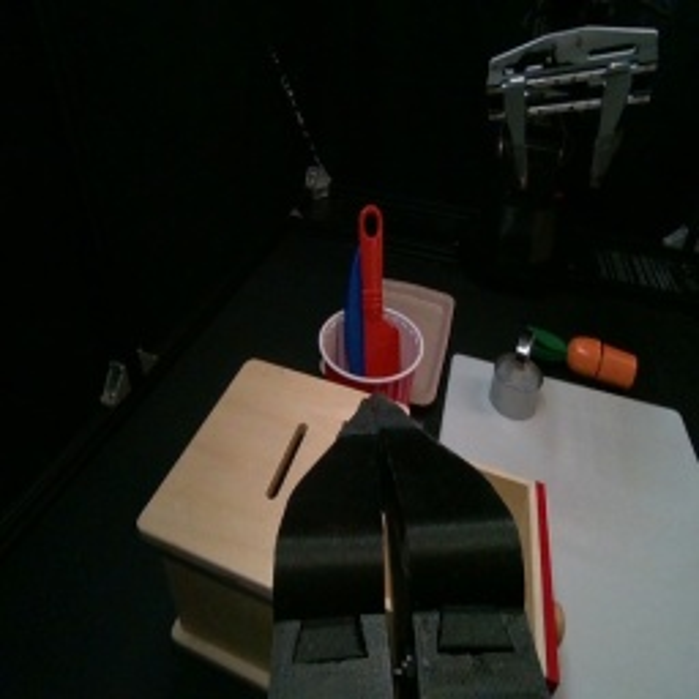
Prompt: What is the distance between the camera and the small metal weight at (517, 383), in centimetres? A rough figure will do.
Response: Its depth is about 42 centimetres.

Prompt: What's the depth to the surface at (154, 140), in centimetres? A rough figure will do.
Response: Maybe 45 centimetres.

Prompt: Straight-line distance, the surface at (531, 438) to the small metal weight at (517, 383), in centimetres? A rough figure will do.
Response: ~4 centimetres

